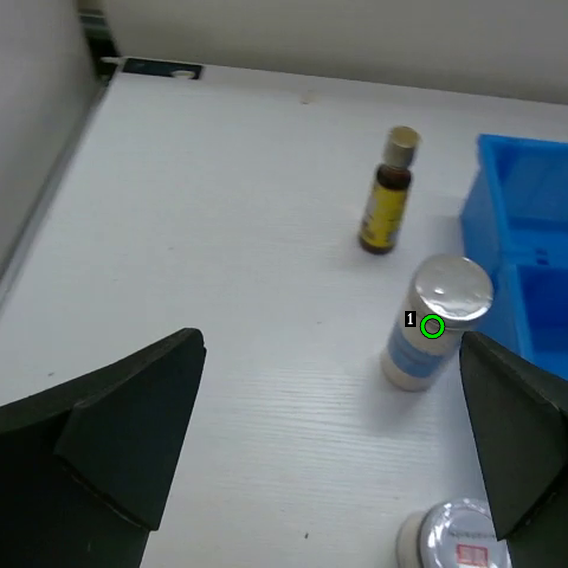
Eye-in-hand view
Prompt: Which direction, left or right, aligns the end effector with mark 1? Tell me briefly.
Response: Right, no doubt.

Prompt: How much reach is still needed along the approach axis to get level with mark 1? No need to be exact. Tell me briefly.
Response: Roughly 4 inches.

